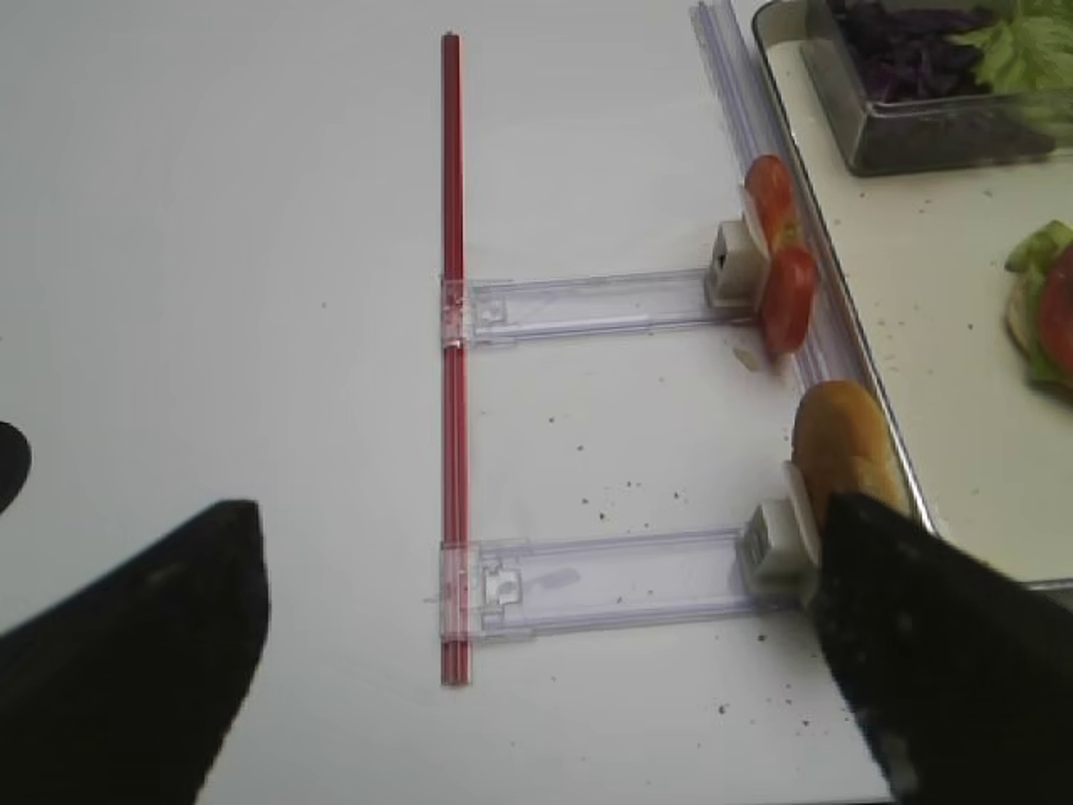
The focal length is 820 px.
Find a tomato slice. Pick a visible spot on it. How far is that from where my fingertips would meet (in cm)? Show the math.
Where the fingertips would meet: at (545, 553), depth ≈ 12.1 cm
Tomato slice: at (792, 277), depth ≈ 34.2 cm
Forward = object depth − fingertip depth = 34.2 − 12.1 = 22.1 cm
Right of the fingertips ≈ 10.4 cm
Down from the fingertips ≈ -6.4 cm
Straight-line distance = √(forward² + right² + down²) = √(22.1² + 10.4² + (-6.4)²) = 25.2 cm
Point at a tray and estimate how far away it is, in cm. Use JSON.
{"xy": [922, 242], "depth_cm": 41.8}
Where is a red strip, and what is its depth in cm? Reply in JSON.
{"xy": [456, 462], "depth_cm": 36.4}
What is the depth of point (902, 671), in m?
0.08
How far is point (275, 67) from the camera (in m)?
0.52
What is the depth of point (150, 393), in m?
0.39
